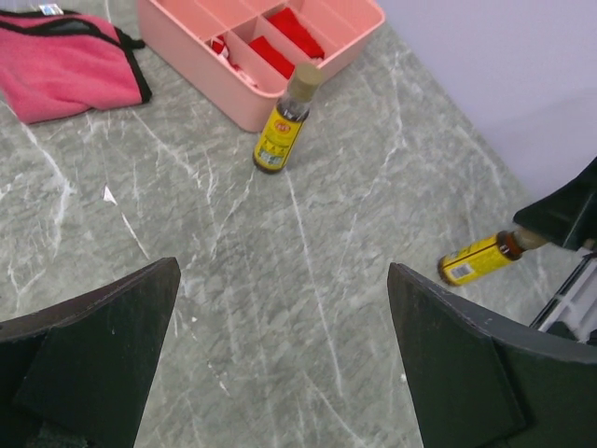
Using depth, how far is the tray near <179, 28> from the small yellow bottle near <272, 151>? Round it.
18 centimetres.

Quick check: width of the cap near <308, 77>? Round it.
3 centimetres.

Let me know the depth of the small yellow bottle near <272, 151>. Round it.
43 centimetres.

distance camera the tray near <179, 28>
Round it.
41 centimetres.

